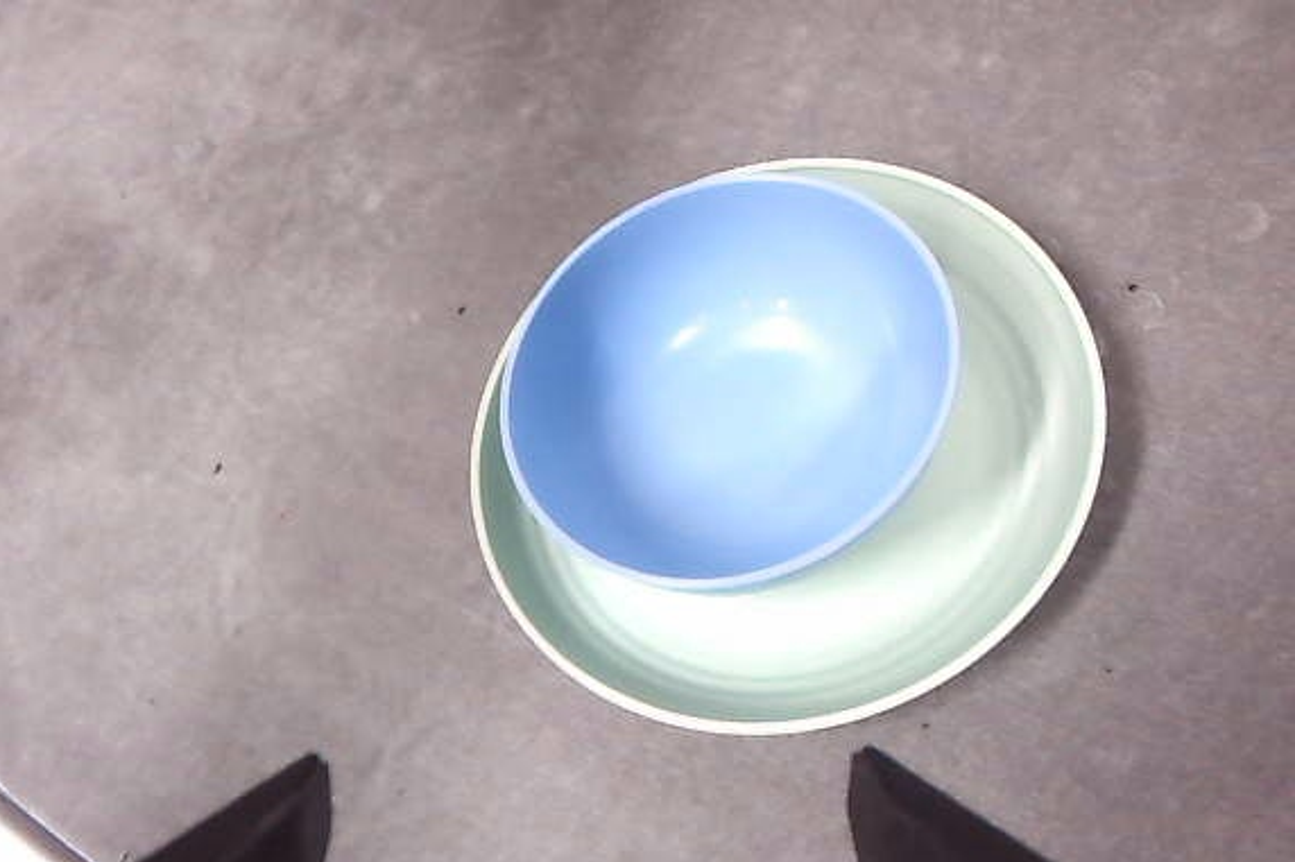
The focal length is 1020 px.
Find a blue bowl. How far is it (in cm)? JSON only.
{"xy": [730, 374], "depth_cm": 36.9}
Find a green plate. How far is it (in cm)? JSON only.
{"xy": [979, 544], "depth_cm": 31.4}
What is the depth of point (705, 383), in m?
0.37
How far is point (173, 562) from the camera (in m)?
0.42
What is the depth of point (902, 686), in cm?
29.3
